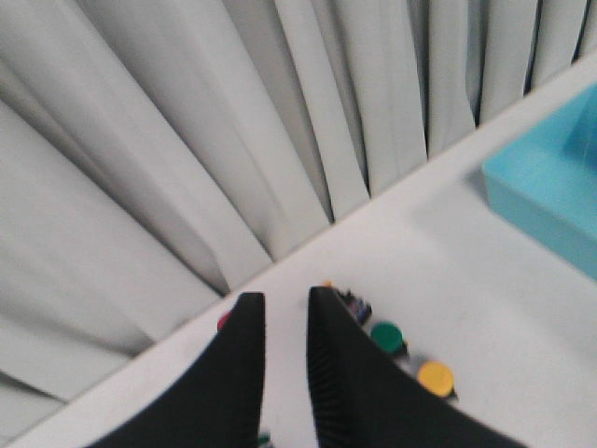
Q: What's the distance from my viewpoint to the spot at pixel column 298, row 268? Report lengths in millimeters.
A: The depth is 753 millimeters.
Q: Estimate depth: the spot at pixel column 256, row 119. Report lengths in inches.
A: 21.7 inches.
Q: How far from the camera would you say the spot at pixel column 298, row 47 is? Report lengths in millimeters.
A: Close to 509 millimeters.
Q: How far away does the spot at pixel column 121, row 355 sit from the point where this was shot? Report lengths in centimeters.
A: It's about 73.2 centimeters away.
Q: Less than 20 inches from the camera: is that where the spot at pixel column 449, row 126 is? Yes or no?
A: no
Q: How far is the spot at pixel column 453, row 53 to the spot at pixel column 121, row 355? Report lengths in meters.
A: Approximately 0.680 meters.
